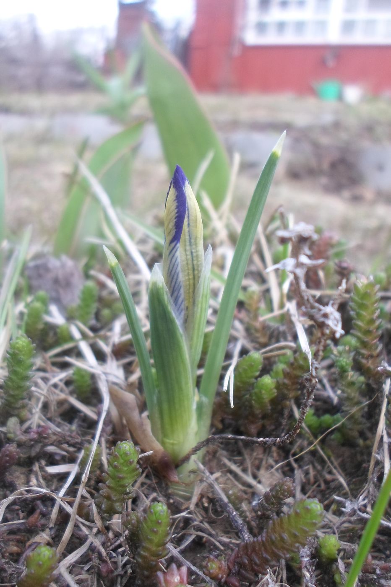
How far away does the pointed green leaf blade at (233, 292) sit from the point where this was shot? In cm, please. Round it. 19 cm
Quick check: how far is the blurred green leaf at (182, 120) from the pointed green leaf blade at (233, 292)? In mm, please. 187 mm
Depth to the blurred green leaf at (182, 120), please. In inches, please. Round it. 14 in
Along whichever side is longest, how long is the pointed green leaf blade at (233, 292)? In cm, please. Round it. 9 cm
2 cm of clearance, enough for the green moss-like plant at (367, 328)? Yes
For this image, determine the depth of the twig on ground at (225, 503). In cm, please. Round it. 19 cm
